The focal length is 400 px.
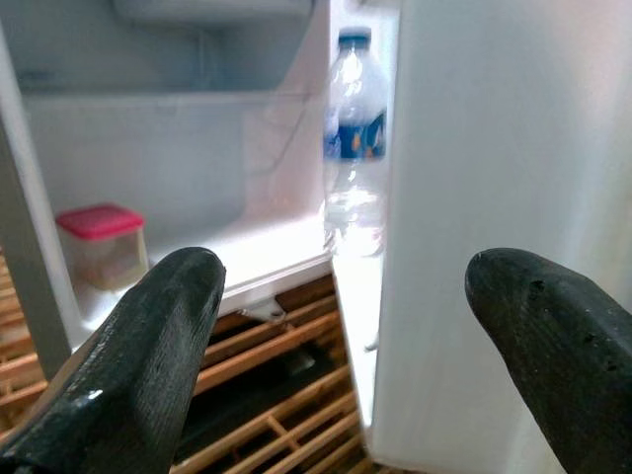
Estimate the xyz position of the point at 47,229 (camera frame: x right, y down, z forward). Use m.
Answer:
(-0.200, -0.004, 0.301)

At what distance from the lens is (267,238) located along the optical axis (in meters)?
0.534

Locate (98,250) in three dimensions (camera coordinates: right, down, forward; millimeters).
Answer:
(-206, 15, 381)

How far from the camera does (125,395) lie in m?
0.056

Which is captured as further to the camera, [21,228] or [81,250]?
[81,250]

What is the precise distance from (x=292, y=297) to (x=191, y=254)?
0.376 m

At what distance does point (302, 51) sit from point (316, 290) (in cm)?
31.2

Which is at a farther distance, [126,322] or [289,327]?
[289,327]

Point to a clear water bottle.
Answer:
(355, 138)

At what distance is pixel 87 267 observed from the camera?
14.97 inches

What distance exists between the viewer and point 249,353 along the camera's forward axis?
39.4 cm

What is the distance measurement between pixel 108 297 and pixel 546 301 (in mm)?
395

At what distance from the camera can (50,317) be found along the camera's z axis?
322 millimetres

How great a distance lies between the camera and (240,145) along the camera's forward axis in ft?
1.858

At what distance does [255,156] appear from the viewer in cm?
58.2

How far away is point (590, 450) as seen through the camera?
6.6 centimetres

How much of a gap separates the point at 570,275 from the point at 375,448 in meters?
0.146

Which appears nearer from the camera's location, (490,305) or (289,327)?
(490,305)

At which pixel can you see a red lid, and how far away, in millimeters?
[102, 219], 390 millimeters
